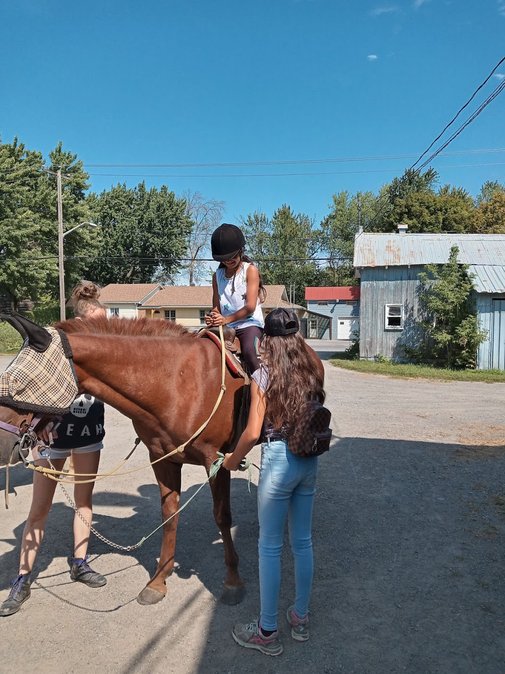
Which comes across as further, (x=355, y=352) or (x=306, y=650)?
(x=355, y=352)

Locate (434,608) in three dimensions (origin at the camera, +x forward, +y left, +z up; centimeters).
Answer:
(285, -119, -178)

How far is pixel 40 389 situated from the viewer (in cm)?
222

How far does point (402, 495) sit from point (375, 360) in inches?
542

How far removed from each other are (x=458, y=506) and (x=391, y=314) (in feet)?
46.2

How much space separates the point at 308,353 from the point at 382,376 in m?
12.5

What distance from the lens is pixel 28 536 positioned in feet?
9.92

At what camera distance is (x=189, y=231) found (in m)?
42.7

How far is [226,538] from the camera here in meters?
3.13

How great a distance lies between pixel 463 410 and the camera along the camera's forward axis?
29.5ft

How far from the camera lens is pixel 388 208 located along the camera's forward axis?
4262 cm

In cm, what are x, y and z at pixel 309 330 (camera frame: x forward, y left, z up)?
(4578, -605, 67)

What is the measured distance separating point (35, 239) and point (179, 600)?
32.3m

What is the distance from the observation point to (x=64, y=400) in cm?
229

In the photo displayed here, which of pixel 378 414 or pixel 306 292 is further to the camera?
pixel 306 292

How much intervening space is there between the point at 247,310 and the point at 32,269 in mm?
27949

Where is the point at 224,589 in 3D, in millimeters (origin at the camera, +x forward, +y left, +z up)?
(3014, 193, -1746)

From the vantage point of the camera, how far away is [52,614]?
286cm

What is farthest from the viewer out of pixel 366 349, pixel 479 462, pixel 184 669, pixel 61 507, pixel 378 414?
pixel 366 349

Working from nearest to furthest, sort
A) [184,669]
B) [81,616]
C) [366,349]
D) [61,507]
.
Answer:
1. [184,669]
2. [81,616]
3. [61,507]
4. [366,349]

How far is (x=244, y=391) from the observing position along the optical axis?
2.99 meters

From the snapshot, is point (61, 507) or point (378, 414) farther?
point (378, 414)

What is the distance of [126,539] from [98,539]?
29cm
